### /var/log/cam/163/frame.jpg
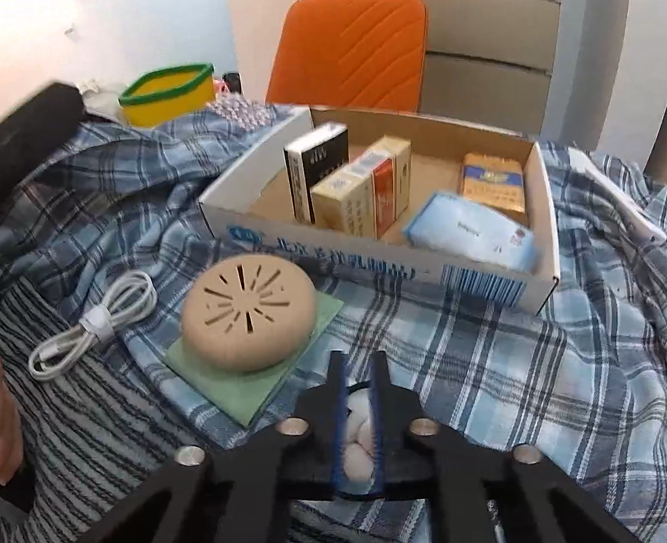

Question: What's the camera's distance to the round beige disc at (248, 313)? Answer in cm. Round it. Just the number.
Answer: 18

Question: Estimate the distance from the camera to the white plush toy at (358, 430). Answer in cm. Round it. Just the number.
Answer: 15

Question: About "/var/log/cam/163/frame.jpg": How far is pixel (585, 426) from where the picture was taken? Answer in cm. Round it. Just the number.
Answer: 13

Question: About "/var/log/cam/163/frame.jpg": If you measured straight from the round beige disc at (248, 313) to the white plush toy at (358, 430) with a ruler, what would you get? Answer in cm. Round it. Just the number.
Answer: 9

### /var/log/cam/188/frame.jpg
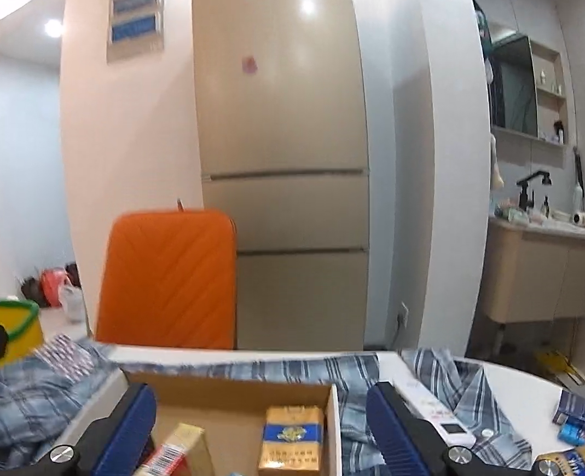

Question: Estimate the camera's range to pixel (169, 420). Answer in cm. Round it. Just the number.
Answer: 30

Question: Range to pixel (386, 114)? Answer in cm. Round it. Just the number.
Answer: 148

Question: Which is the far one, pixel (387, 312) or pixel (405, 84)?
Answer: pixel (387, 312)

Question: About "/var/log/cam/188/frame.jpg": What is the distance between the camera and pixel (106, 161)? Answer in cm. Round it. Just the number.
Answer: 150

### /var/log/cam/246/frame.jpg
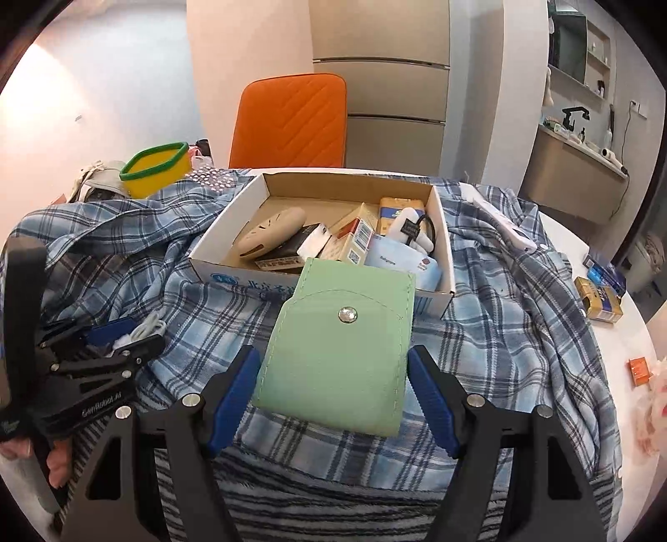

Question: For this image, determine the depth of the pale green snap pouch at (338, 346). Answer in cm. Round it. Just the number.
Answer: 12

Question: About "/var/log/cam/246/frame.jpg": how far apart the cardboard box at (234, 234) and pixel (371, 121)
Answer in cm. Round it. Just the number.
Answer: 86

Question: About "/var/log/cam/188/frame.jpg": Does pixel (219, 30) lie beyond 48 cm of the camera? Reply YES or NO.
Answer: YES

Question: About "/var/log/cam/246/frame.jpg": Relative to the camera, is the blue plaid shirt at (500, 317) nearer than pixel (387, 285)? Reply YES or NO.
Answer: NO

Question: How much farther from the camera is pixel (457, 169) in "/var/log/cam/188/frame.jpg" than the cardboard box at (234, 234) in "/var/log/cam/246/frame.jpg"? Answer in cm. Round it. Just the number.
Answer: 78

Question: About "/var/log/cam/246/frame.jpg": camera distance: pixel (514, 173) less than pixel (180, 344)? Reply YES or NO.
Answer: NO

